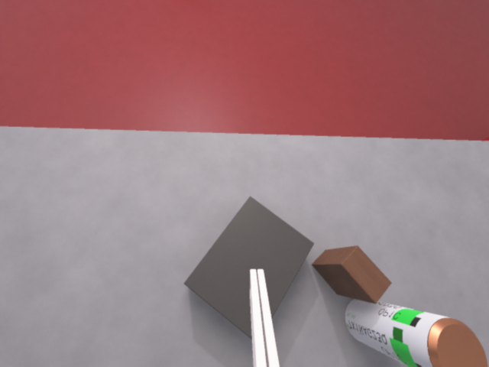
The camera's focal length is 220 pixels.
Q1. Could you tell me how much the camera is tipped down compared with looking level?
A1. 68°.

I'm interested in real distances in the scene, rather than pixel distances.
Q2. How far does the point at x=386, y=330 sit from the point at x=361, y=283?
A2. 4.9 cm.

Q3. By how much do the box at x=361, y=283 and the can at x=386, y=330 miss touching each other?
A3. 1.7 cm.

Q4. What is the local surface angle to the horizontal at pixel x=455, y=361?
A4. 0°.

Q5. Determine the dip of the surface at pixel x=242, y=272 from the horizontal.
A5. 0°.

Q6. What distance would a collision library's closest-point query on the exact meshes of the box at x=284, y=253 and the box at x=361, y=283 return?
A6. 2.5 cm.

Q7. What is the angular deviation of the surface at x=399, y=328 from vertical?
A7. 0°.

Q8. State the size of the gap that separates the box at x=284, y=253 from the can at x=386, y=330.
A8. 9.2 cm.

